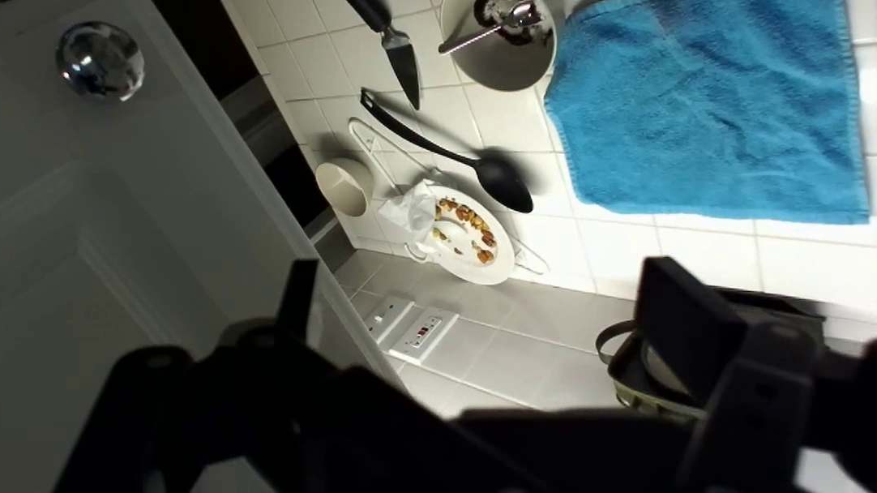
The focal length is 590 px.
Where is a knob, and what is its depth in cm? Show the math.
Location: (101, 61)
Endpoints: (95, 96), (106, 22)
Apparent size = √((106 − 95)² + (96 − 22)²) = 75 px
Real size ≈ 2.9 cm
Depth = focal length × real size / apparent size = 590 × 2.9 / 75 = 22.8 cm
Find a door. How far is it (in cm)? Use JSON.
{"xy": [25, 250], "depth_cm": 22.1}
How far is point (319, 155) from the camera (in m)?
1.193
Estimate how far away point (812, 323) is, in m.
0.705
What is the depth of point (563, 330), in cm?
90.7
